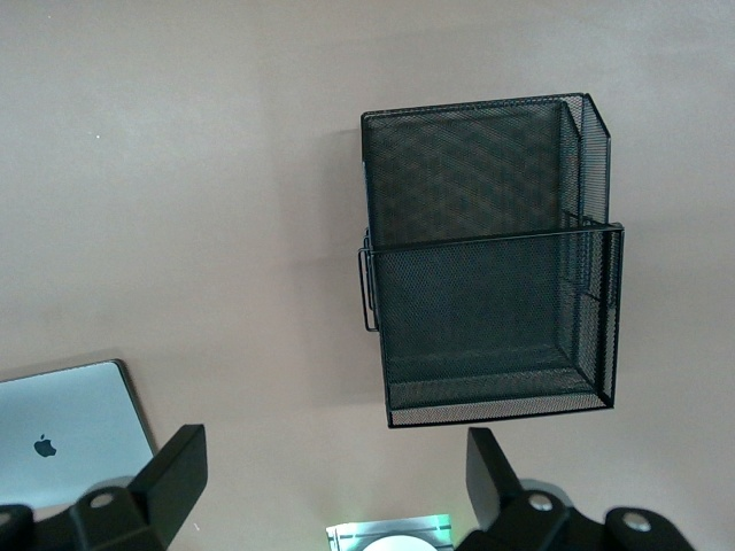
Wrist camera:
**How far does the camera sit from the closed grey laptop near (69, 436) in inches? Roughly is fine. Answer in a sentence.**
The closed grey laptop near (69, 436) has a depth from the camera of 26 in.

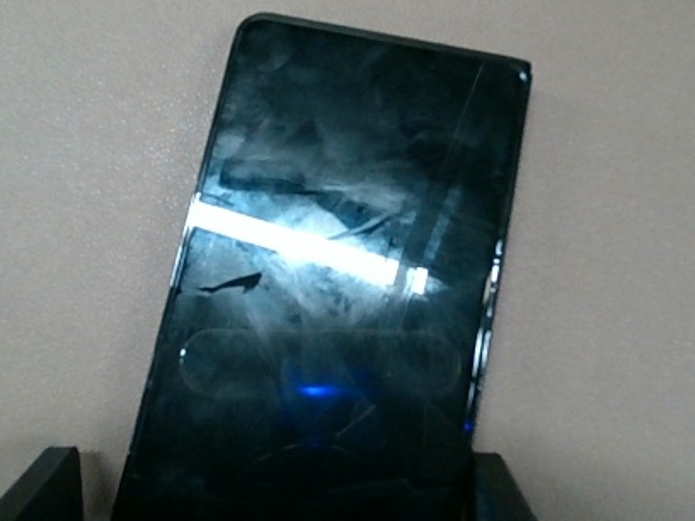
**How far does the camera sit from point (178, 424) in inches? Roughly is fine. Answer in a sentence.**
Point (178, 424) has a depth from the camera of 6 in.

